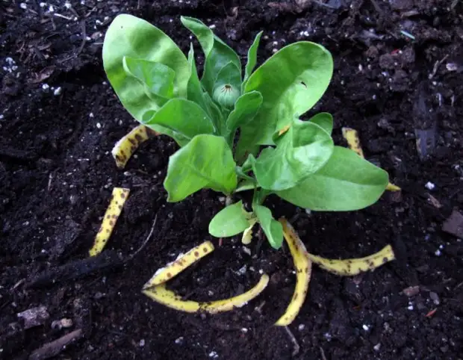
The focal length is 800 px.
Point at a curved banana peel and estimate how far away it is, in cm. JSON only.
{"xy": [191, 305], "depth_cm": 57.1}
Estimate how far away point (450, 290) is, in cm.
59.0
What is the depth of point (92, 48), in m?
0.662
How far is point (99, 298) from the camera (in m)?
0.566
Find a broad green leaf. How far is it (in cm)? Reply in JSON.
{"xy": [286, 90], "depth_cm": 55.3}
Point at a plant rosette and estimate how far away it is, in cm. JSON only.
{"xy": [237, 126], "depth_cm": 56.7}
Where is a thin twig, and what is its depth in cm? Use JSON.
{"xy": [145, 240], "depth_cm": 59.0}
